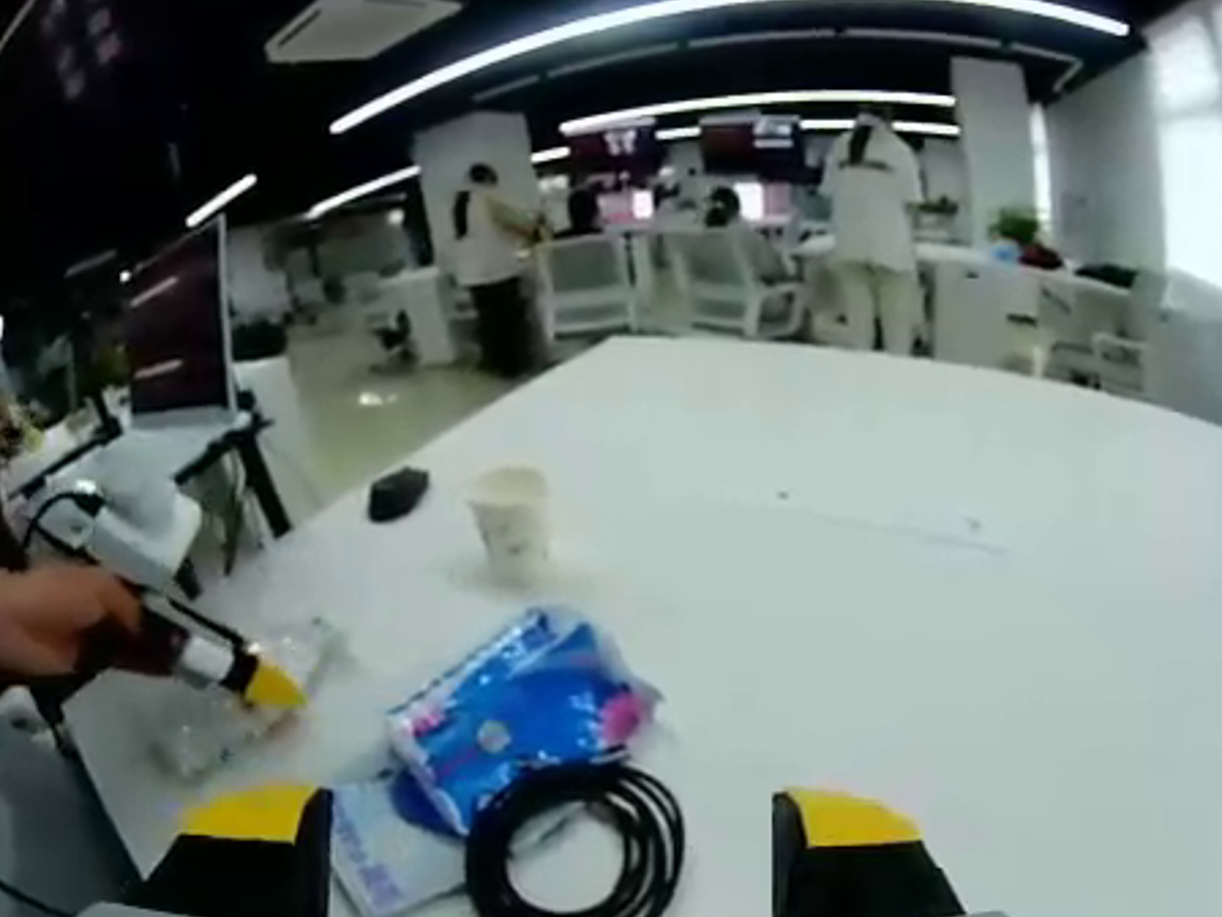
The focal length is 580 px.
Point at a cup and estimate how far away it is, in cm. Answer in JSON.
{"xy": [525, 552], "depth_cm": 47.6}
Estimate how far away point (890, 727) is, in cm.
29.3
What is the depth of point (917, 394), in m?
0.720
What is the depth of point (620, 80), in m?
4.239
